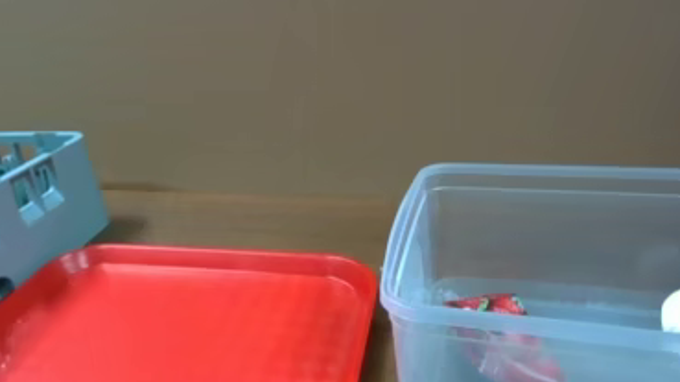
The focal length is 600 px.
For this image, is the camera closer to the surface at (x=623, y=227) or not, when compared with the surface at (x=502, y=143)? Yes
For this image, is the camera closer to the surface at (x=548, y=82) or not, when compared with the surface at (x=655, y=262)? No
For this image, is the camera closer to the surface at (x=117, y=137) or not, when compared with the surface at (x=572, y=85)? No
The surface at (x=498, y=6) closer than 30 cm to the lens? No
